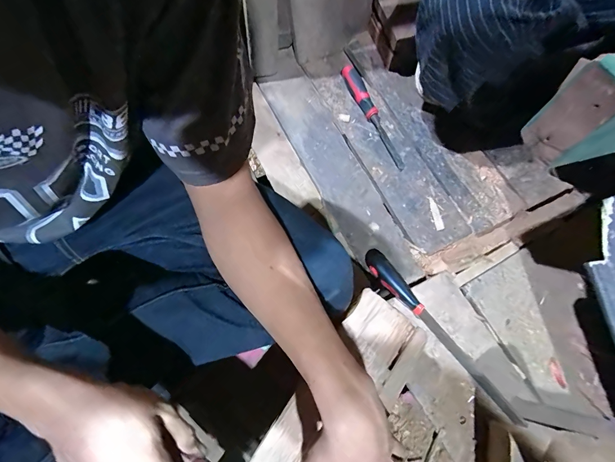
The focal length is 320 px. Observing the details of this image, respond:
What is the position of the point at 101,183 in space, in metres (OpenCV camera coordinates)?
(-0.191, -0.044, 0.292)

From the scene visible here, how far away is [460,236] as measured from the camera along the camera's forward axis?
21.85 inches

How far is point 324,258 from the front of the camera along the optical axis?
34.1 centimetres

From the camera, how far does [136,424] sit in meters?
0.267

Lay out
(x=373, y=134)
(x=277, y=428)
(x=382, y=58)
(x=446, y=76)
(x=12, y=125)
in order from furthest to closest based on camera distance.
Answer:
(x=382, y=58) → (x=373, y=134) → (x=446, y=76) → (x=277, y=428) → (x=12, y=125)

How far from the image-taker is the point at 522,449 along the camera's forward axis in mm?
372

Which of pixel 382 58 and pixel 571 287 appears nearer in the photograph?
pixel 571 287

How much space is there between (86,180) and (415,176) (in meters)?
0.511

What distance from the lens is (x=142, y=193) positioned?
0.397 metres

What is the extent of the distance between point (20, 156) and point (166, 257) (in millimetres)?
225

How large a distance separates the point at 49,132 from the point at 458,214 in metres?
0.572

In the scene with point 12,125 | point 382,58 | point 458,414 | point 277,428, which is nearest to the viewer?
point 12,125

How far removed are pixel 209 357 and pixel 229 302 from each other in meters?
0.081

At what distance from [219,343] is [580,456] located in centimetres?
38.7

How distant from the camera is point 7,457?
334 mm

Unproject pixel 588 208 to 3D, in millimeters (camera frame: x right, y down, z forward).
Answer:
(496, -39, 557)

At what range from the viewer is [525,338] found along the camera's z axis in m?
0.498

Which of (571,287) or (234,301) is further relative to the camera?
(571,287)

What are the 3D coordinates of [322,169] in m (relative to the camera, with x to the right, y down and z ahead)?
(0.028, -0.114, 0.588)

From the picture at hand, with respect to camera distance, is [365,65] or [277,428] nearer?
[277,428]

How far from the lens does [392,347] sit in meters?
0.366

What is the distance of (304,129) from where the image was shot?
0.620m

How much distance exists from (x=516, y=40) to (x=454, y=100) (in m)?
0.126
